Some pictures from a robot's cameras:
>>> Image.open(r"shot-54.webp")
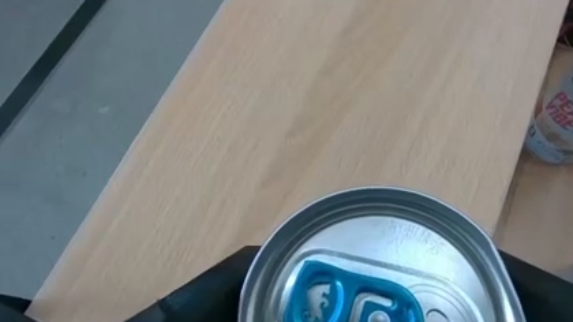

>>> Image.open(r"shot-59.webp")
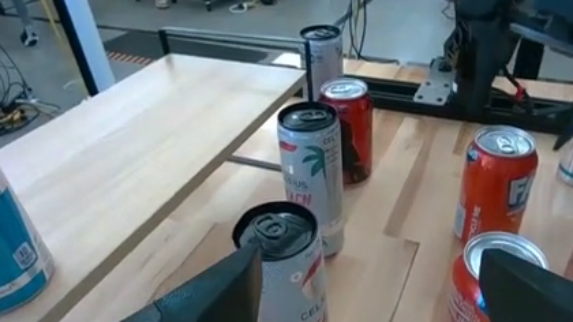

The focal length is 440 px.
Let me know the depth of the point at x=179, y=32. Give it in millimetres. 3617 millimetres
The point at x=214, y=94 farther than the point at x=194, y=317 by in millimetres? 406 millimetres
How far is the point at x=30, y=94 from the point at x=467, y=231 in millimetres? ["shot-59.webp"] 3212 millimetres
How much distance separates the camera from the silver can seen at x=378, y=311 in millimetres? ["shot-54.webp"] 78 millimetres
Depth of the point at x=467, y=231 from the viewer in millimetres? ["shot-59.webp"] 432 millimetres
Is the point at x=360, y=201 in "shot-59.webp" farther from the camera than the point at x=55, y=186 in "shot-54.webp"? no
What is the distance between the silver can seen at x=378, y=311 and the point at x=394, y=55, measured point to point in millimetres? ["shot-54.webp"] 205 millimetres
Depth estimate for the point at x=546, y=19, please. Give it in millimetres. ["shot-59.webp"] 353 millimetres
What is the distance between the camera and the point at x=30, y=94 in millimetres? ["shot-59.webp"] 3035 millimetres
